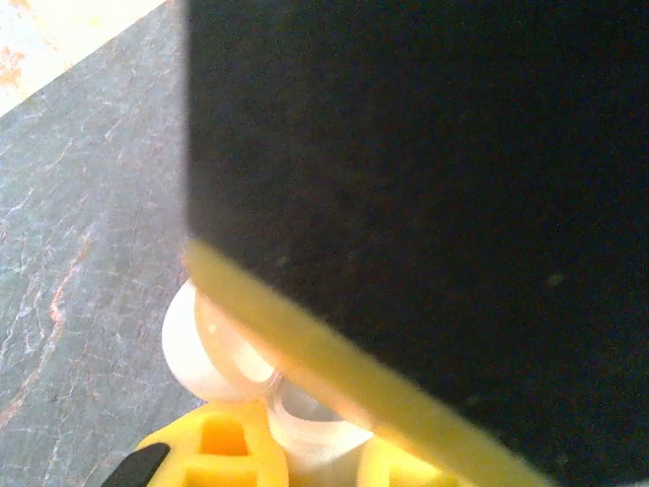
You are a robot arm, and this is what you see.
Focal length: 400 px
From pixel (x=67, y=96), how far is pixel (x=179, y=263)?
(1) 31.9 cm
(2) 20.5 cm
(1) 31.9 cm
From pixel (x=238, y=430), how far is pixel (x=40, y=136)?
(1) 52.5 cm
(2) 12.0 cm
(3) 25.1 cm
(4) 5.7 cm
(1) 52.5 cm
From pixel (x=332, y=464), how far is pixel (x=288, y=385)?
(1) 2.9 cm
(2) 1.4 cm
(2) 1.4 cm
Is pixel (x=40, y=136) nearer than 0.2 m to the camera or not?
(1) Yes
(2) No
(2) No
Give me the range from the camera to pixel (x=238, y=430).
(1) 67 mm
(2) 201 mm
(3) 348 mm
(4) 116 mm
(1) 67 mm
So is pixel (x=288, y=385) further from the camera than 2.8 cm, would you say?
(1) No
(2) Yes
(2) Yes
